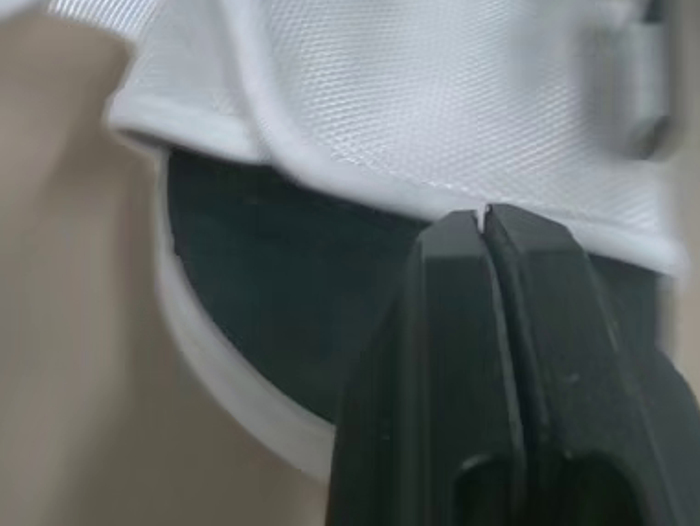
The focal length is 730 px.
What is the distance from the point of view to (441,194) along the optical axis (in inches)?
4.48

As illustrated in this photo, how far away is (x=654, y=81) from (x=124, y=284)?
109 millimetres

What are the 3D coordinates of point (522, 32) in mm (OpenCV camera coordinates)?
(32, -43, 130)

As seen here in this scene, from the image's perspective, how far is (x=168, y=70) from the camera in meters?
0.12

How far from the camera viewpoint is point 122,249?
15.6 cm

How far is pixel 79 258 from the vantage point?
155mm

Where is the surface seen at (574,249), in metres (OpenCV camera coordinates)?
(0.023, -0.001, 0.073)

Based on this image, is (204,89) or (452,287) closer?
(452,287)

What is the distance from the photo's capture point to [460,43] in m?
0.13

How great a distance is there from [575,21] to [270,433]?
9.1 cm

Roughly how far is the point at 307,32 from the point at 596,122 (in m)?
0.05

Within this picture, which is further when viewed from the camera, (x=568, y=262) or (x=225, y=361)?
(x=225, y=361)

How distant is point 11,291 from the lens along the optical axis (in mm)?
151

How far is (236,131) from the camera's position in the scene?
115 mm

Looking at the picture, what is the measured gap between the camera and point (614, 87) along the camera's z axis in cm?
12.3

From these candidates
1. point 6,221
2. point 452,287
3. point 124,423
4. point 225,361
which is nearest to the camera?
point 452,287

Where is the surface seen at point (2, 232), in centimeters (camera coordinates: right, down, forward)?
(-7.3, -0.7, 15.9)

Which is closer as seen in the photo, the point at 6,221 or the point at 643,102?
the point at 643,102

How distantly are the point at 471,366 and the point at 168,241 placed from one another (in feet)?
0.22

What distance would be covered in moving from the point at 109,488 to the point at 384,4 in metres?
0.10

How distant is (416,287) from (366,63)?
6.9cm

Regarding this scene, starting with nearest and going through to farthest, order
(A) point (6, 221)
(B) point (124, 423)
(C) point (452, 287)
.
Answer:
(C) point (452, 287)
(B) point (124, 423)
(A) point (6, 221)

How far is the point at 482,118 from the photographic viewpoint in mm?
124
